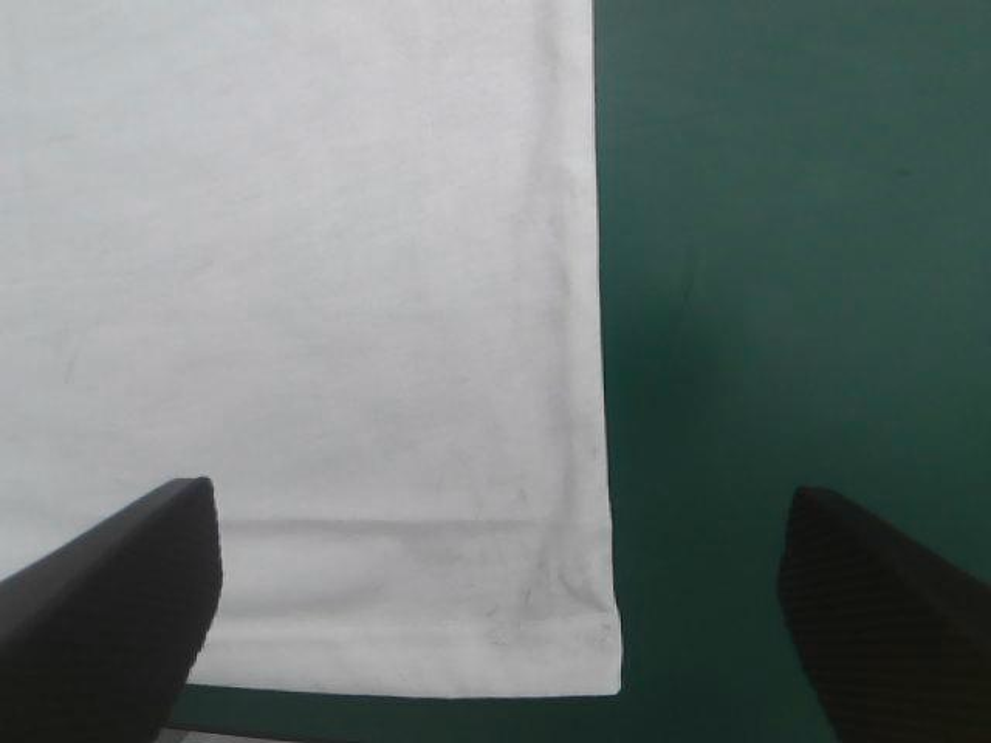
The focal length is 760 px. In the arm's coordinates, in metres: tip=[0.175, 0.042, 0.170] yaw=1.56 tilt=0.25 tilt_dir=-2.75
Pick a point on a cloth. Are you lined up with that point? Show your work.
Cloth: pixel (301, 262)
Where the gripper would land: (532, 402)
Error right in the image ≈ -0.067 m
Error up in the image ≈ 0.038 m
Image right, in the arm's axes = (cos(yaw), sin(yaw)) = (cos(1.56), sin(1.56)) = (0.011, 1.000)
Image up, in the arm's axes = (-sin(yaw), cos(yaw)) = (-1.000, 0.011)
Move = error right × image right + error up × image up = -0.067 × (0.011, 1.000) + 0.038 × (-1.000, 0.011) = (-0.039, -0.067) m
Target = tip + move = (0.175, 0.042) + (-0.039, -0.067) = (0.136, -0.025) m
Distance to move = √((-0.039)² + (-0.067)²) = 0.078 m
Lined up (within 0.02 m)? 0.078 ≥ 0.02, so no
